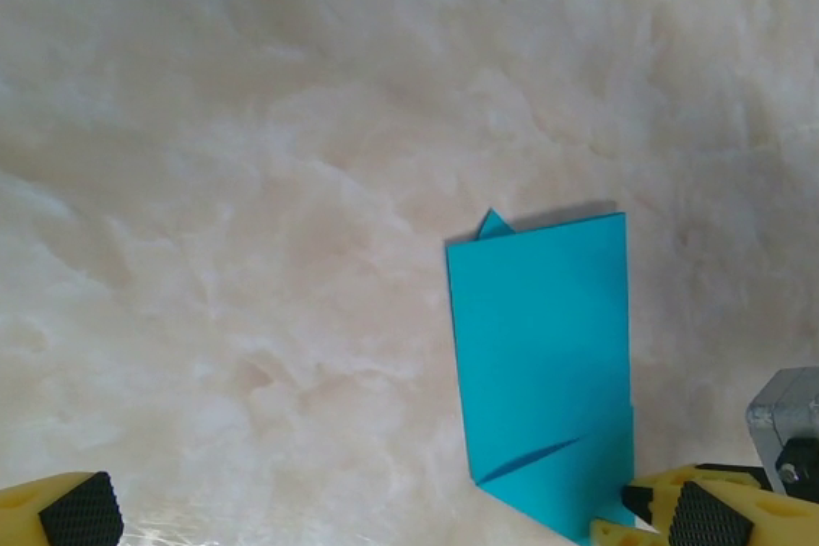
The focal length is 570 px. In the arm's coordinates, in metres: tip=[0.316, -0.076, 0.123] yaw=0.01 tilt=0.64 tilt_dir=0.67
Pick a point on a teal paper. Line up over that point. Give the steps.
Teal paper: at (539, 296)
Going straight down, the gripper lands at: (227, 377)
Error right in the image ≈ 0.134 m
Error up in the image ≈ 0.022 m
Image right, in the arm's axes = (cos(yaw), sin(yaw)) = (cos(0.01), sin(0.01)) = (1.000, 0.010)
Image up, in the arm's axes = (-sin(yaw), cos(yaw)) = (-0.010, 1.000)
Move = error right * image right + error up * image up = 0.134 * (1.000, 0.010) + 0.022 * (-0.010, 1.000) = (0.134, 0.023) m
New position = tip + move = (0.316, -0.076) + (0.134, 0.023) = (0.450, -0.053) m
Length of the move = sqrt(0.134^2 + 0.023^2) = 0.136 m
Lined up to begin with (within 0.02 m)? 0.136 >= 0.02, so no
